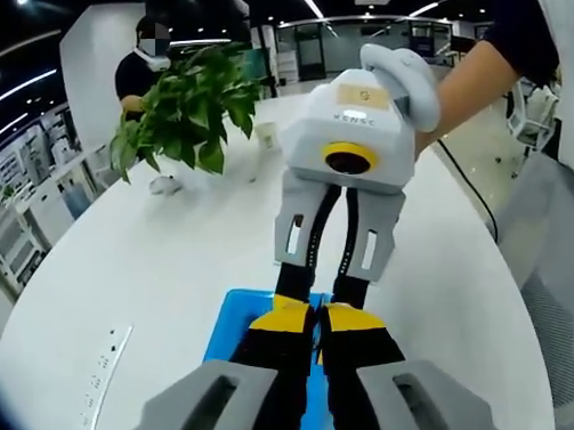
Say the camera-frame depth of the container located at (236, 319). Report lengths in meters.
0.271 m
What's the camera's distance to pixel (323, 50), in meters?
5.005 m
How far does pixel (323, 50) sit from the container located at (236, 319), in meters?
6.430 m
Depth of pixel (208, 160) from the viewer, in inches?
19.1 in
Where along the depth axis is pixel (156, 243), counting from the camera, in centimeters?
45.9 cm
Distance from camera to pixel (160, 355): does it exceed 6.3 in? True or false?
true
